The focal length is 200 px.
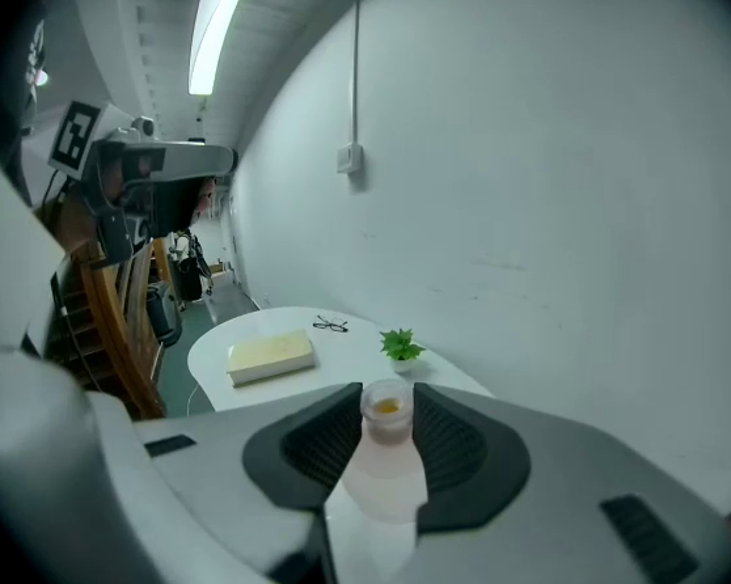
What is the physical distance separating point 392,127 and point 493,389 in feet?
2.561

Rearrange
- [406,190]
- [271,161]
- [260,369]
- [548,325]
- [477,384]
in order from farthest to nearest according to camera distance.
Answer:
1. [271,161]
2. [406,190]
3. [260,369]
4. [477,384]
5. [548,325]

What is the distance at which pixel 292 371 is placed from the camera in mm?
482

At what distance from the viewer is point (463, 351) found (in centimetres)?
47.3

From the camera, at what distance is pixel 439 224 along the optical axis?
1.466ft

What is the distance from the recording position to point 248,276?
2.815 m

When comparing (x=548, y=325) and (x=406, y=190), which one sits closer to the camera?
(x=548, y=325)

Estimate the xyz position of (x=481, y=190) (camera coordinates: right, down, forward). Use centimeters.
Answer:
(24.5, -21.8, 34.9)

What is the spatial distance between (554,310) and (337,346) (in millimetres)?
562

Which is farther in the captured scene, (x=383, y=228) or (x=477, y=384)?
(x=383, y=228)

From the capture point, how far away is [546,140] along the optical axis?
0.219 meters

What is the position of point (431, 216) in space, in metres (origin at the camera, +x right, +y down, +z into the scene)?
(0.164, -0.190, 0.458)

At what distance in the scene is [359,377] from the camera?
44.9 centimetres

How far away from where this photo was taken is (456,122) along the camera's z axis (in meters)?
0.337

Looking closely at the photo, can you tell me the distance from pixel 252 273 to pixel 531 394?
2.871 meters

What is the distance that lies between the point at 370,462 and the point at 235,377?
14.20 inches

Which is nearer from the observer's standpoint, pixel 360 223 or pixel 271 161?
pixel 360 223

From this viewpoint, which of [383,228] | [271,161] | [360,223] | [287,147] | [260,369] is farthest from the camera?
[271,161]

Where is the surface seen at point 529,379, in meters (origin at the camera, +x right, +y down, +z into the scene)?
(0.372, 0.207, 0.346)

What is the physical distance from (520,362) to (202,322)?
141.16 inches

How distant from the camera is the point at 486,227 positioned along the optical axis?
36.3cm

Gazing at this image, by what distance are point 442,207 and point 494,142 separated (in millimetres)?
189

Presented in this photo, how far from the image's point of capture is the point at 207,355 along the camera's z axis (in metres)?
0.540
